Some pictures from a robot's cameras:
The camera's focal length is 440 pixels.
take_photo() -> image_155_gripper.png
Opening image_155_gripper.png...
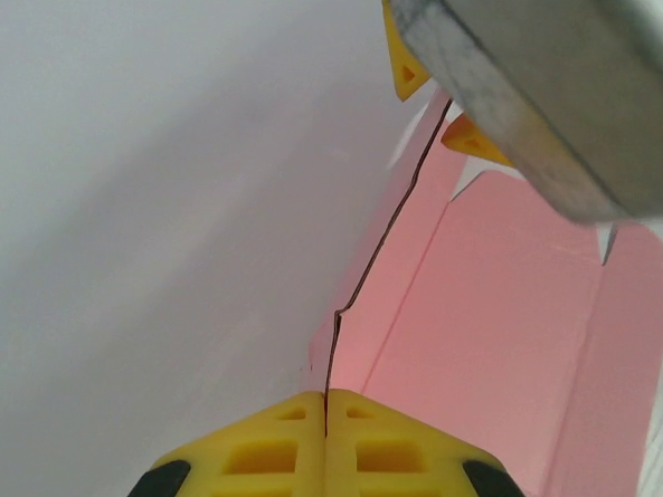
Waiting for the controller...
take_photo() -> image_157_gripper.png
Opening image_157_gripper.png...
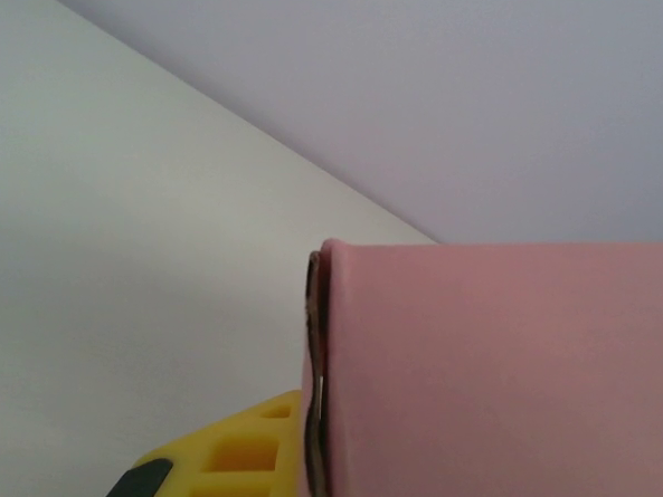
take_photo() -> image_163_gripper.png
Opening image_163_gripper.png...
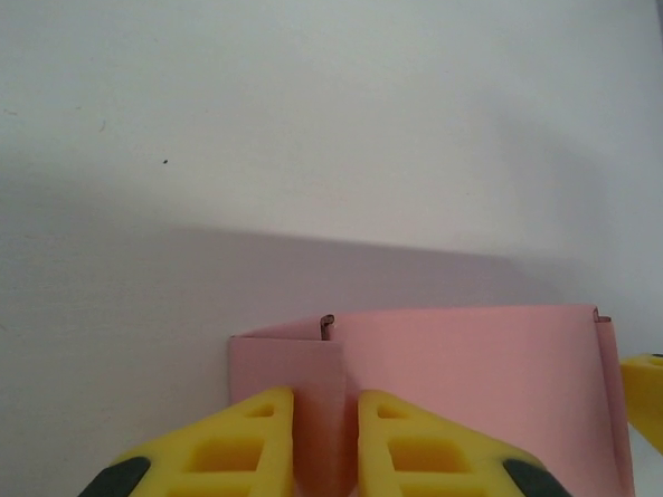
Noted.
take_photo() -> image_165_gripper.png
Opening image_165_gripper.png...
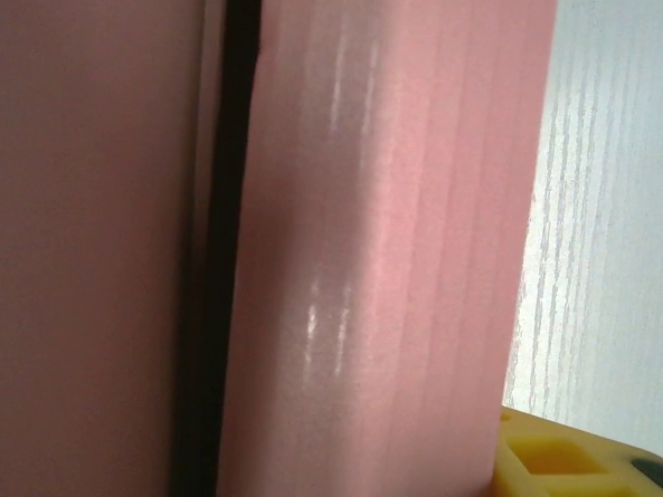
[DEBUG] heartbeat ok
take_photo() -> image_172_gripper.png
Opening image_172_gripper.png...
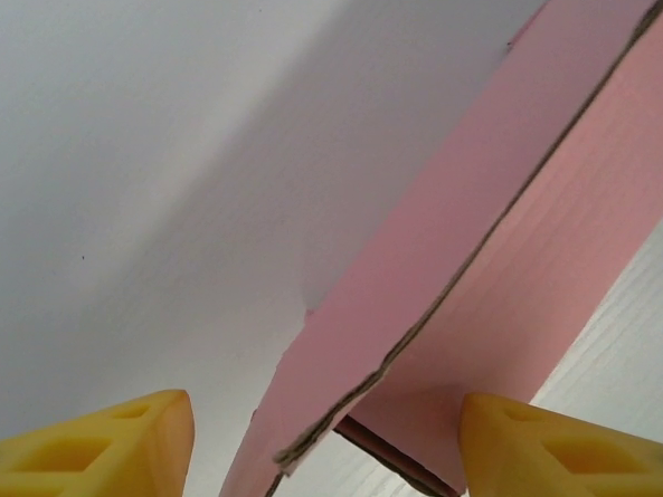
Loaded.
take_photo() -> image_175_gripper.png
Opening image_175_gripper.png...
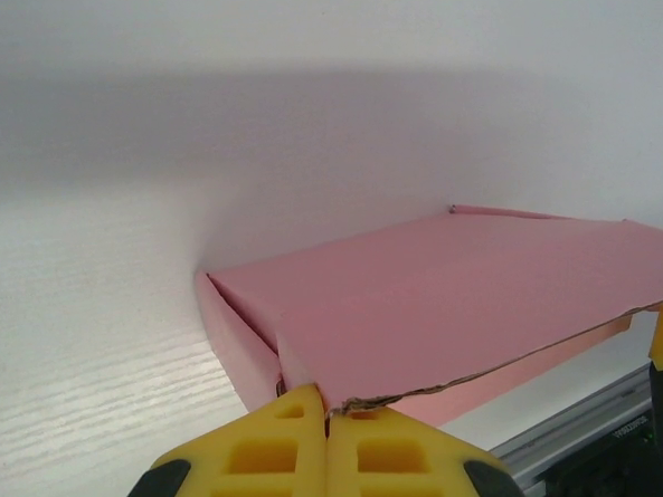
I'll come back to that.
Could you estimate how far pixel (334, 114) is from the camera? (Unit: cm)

22.0 centimetres.

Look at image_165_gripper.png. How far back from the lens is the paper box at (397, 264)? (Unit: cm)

The depth is 5.2 centimetres.

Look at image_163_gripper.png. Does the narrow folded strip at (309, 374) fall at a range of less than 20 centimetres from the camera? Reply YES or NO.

YES

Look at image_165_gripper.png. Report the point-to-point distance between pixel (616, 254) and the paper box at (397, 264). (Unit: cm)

It's about 13.7 centimetres.

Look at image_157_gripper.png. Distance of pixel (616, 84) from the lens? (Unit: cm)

About 57.0 centimetres.

